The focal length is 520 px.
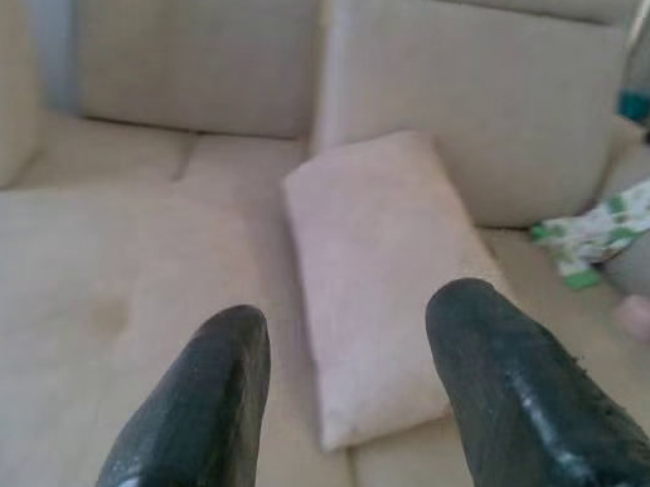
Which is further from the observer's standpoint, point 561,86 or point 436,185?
point 561,86

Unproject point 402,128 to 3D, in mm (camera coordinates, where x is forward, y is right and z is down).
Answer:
(977, 142, -212)

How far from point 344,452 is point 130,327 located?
335 millimetres

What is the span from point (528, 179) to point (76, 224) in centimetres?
84.9

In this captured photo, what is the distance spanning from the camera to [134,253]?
32.56 inches

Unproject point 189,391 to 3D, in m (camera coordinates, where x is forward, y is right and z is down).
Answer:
(0.065, -0.017, 0.019)

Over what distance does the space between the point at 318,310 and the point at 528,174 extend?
569 millimetres

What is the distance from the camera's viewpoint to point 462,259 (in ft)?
2.26

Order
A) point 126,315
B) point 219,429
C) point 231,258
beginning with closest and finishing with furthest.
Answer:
point 219,429
point 126,315
point 231,258

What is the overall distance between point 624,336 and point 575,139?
393 millimetres

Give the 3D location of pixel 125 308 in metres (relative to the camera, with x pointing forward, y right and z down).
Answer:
(0.731, -0.289, 0.095)

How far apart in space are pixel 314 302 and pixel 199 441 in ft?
2.21

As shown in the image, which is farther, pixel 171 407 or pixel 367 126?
pixel 367 126

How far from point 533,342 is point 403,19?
952 mm

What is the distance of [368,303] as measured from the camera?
25.90 inches

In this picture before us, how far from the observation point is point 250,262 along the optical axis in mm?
857

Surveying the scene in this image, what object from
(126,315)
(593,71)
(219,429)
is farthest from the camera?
(593,71)

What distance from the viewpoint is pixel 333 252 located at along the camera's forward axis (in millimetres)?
753

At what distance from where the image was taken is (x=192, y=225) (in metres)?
0.92

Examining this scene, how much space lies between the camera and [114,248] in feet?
2.72

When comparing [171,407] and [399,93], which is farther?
[399,93]

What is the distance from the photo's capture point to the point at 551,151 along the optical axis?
3.376 ft

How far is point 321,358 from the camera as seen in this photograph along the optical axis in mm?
663
